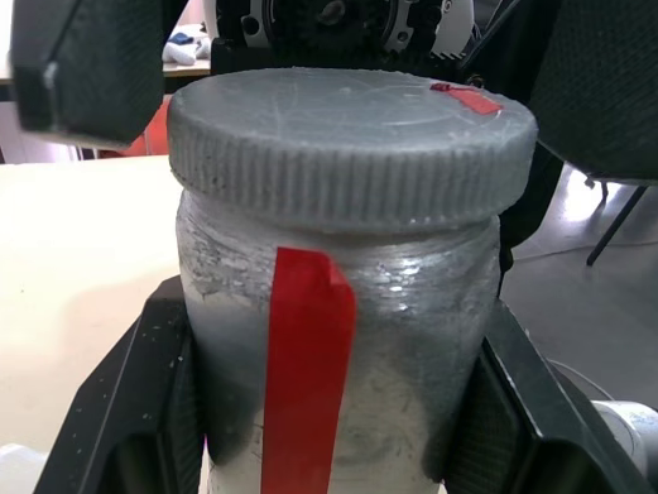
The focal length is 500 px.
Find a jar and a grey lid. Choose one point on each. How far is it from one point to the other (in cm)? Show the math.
Jar: pixel (265, 169), depth ≈ 5.5 cm
Grey lid: pixel (307, 153), depth ≈ 5.3 cm
Offset in the image plane ≈ 0.5 cm
Depth offset = 5.5 - 5.3 = 0.2 cm
Total distance = √(offset in the image plane² + depth offset²) = √(0.5² + 0.2²) = 0.5 cm
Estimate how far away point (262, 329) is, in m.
0.061
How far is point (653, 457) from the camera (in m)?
0.318
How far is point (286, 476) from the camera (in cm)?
7.0
